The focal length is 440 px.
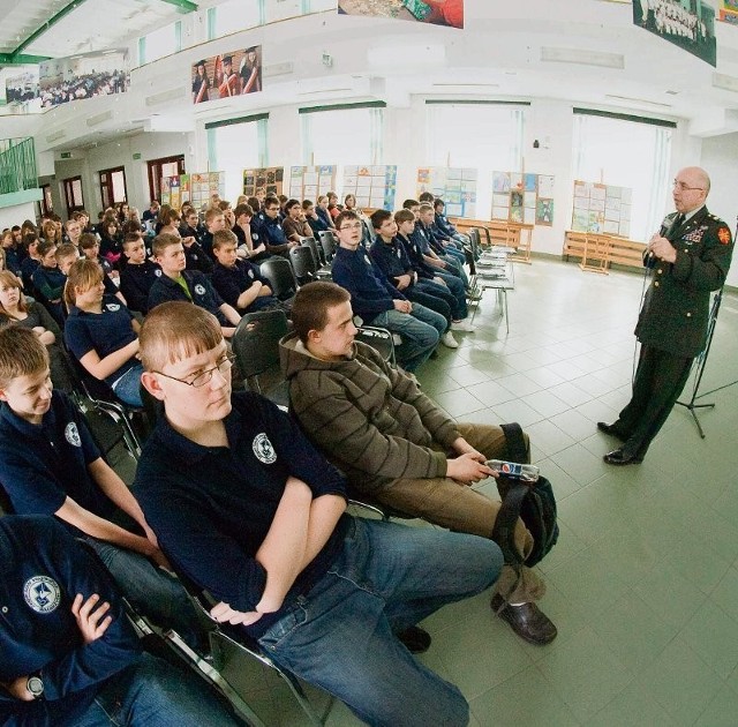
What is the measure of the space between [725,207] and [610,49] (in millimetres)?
3316

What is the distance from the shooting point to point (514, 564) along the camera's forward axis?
1.60 m

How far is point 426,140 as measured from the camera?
916 cm

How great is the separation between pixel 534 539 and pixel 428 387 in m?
1.99

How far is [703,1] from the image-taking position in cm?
381

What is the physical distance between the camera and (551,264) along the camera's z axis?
8.60m

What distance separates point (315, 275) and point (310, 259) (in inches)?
6.6

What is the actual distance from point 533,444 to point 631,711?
1515 millimetres

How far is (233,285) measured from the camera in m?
3.36

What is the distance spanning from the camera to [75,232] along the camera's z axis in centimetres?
593

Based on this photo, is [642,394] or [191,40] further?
[191,40]

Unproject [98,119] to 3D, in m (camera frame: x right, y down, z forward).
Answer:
(-7.26, -6.55, 11.80)

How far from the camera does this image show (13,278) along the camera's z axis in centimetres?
255

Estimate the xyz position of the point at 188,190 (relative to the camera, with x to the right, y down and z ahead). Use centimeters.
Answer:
(-485, -463, 1180)

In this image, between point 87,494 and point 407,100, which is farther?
point 407,100

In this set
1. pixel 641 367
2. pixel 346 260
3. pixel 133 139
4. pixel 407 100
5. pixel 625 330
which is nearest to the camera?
pixel 641 367

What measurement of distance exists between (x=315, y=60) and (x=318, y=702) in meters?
8.18

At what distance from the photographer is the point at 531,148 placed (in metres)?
8.52

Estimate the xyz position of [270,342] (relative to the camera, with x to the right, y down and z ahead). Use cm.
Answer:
(-52, -11, 233)

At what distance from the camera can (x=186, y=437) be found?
1.10m

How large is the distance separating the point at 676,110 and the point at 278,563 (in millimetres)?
8965

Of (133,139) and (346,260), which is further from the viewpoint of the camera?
(133,139)

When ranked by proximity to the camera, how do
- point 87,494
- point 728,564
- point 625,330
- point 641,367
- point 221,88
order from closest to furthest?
point 87,494 → point 728,564 → point 641,367 → point 625,330 → point 221,88
